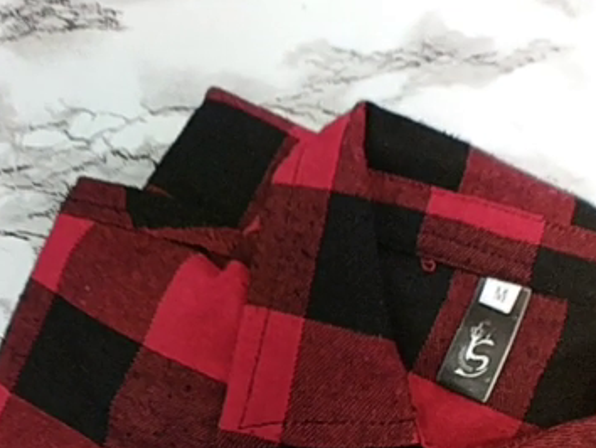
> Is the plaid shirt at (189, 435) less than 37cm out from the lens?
yes
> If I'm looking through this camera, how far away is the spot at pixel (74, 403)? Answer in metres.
about 0.167m
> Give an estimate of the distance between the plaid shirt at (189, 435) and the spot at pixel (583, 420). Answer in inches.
about 4.5in
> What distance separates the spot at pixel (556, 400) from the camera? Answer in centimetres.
about 15.6cm
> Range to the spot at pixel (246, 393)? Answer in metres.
about 0.161m
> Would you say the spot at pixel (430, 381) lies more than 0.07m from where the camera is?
yes
